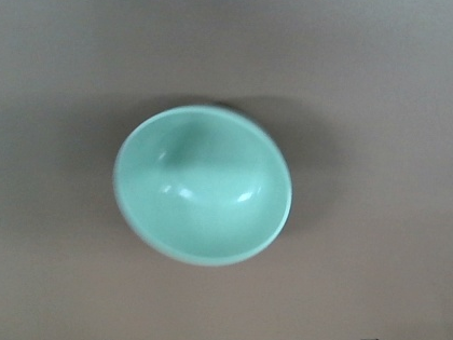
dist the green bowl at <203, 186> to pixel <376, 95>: 16.2 cm.
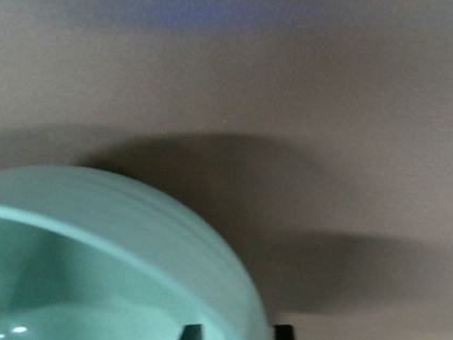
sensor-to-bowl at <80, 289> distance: 19.0 cm.
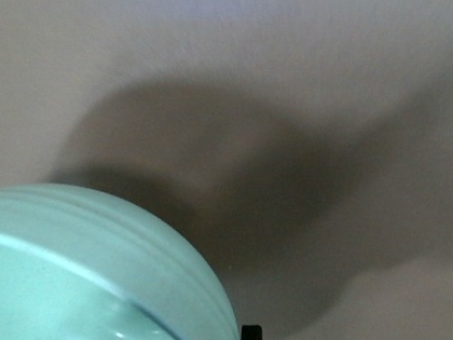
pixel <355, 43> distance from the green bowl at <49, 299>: 15.6 cm.
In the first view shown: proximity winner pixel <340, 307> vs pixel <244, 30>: Pixel <244, 30>.
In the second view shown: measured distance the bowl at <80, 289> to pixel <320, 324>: 10.8 cm.
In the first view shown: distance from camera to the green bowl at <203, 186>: 36.7 cm.
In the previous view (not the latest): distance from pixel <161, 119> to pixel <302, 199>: 5.5 cm.
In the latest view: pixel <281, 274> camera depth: 18.5 cm.
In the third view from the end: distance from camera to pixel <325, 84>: 32.5 cm.
